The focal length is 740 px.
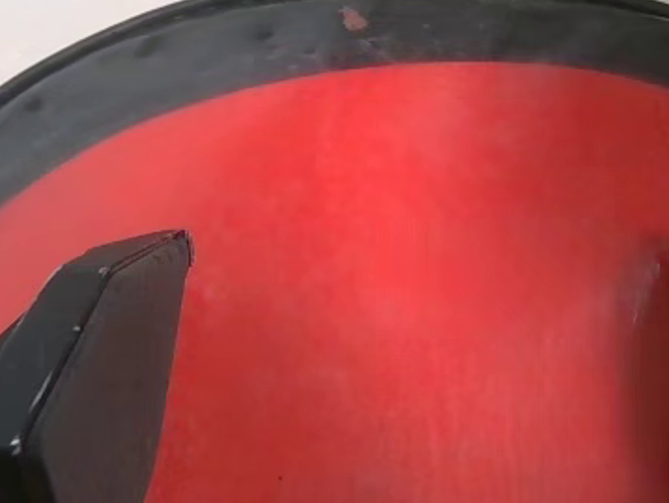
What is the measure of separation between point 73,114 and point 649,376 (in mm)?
108

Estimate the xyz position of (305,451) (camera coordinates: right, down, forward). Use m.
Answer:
(-0.004, 0.026, 0.099)

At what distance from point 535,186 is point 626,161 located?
1.5 centimetres

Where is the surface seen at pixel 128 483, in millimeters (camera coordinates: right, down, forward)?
(-21, 23, 77)

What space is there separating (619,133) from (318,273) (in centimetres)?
5.4

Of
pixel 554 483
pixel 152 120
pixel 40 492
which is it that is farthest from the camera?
pixel 152 120

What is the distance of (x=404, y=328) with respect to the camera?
0.106m

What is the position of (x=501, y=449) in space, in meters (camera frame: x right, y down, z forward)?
(0.022, 0.025, 0.095)

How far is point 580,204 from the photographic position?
111 mm

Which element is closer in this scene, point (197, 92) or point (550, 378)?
point (550, 378)

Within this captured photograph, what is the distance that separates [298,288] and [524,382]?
0.036 meters

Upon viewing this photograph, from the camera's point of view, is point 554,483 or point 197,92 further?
point 197,92

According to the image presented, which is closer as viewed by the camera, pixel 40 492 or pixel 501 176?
pixel 40 492

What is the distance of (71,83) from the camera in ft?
0.456

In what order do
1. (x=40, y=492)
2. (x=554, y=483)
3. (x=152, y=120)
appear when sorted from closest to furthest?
(x=40, y=492) → (x=554, y=483) → (x=152, y=120)

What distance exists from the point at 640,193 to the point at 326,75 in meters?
0.059

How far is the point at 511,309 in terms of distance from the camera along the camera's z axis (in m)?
0.105

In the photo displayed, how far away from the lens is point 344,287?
0.111 metres

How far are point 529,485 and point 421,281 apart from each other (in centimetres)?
3.2

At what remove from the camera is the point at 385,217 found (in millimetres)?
117

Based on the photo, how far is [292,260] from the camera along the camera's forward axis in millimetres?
115

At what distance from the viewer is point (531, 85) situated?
4.88 inches

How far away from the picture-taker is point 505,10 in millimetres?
128
